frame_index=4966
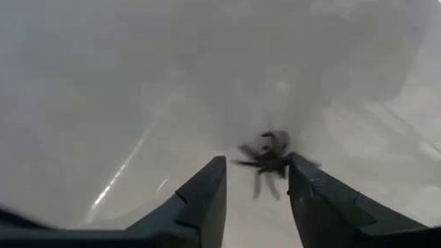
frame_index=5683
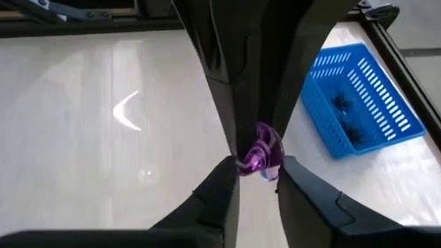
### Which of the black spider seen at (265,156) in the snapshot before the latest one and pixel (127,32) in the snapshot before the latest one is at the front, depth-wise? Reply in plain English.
The nearer one is pixel (127,32) in the snapshot before the latest one.

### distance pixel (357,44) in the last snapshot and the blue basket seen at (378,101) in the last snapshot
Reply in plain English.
Straight line: 8.5 centimeters.

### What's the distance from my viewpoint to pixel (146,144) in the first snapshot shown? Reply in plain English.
That's 12.0 centimeters.

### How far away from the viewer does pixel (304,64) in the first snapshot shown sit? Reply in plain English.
It's 9.5 centimeters away.

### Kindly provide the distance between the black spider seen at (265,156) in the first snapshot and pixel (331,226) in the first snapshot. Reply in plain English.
~5.0 centimeters

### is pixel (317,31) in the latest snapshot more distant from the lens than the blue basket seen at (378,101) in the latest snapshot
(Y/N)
N

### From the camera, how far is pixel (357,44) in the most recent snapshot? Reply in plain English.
Looks like 38.7 centimeters.

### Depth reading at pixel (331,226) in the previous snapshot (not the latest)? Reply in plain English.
Depth: 7.1 centimeters.

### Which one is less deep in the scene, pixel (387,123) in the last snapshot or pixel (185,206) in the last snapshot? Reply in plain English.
Pixel (185,206) in the last snapshot, I think.

